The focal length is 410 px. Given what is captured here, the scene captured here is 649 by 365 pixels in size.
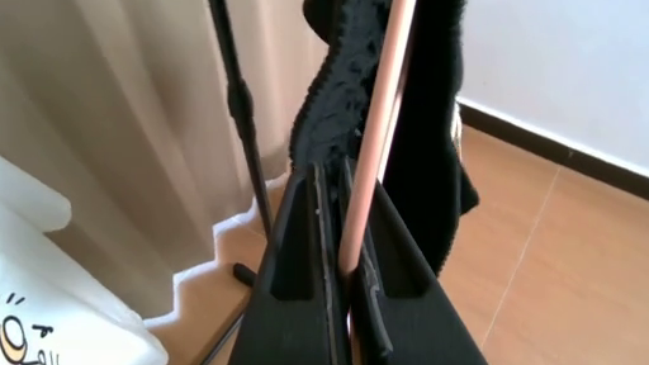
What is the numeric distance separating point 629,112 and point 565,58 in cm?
26.7

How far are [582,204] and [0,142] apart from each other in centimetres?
165.4

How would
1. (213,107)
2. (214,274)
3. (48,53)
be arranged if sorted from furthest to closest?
(214,274), (213,107), (48,53)

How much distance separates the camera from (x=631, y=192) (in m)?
1.51

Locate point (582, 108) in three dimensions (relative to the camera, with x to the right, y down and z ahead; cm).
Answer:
(87.6, -25.2, 145.5)

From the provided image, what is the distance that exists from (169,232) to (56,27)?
0.56 m

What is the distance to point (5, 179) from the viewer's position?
44.4 cm

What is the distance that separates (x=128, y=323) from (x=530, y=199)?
4.485 ft

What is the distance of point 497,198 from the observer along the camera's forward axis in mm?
1519

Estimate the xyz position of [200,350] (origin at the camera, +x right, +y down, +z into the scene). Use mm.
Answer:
(-318, 432, 1028)

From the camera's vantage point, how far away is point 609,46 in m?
1.29

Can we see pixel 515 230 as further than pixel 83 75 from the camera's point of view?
Yes

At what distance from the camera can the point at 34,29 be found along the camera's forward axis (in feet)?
1.72

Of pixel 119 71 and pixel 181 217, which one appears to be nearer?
pixel 119 71

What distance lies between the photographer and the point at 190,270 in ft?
3.84

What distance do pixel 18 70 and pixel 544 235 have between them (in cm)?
149.1

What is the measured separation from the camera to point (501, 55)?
4.865ft

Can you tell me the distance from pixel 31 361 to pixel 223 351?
25.11 inches

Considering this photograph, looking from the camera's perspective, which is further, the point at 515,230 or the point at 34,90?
the point at 515,230

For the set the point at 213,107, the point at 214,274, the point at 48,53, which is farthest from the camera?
the point at 214,274

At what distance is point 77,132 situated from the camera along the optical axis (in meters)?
0.66

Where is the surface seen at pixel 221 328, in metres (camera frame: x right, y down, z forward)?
(-0.274, 0.388, 1.065)

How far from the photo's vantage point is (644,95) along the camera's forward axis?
1328mm
